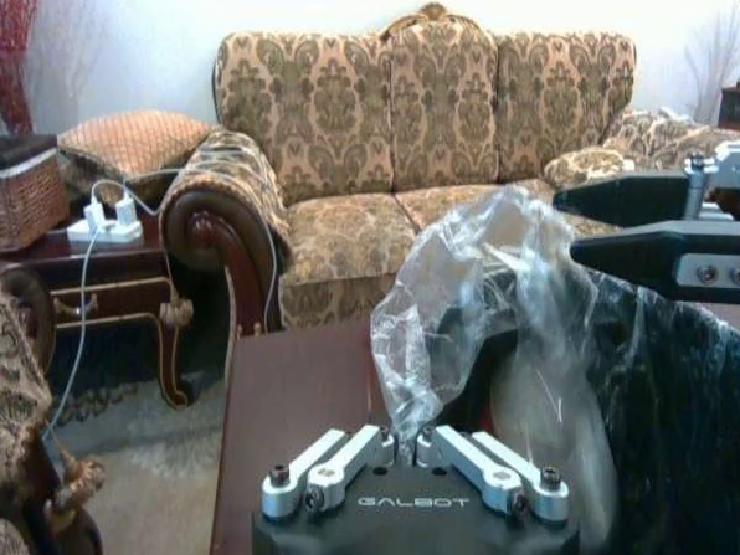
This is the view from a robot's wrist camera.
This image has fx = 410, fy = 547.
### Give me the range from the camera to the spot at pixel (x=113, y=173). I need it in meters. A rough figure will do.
~1.40 m

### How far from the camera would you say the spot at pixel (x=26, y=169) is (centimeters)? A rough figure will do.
~123 cm

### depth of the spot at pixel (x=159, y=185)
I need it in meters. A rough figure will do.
~1.41 m

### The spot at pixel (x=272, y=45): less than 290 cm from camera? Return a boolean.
true

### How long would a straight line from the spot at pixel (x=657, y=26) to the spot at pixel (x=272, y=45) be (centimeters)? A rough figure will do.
~218 cm

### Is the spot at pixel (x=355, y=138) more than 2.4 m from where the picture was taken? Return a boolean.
false

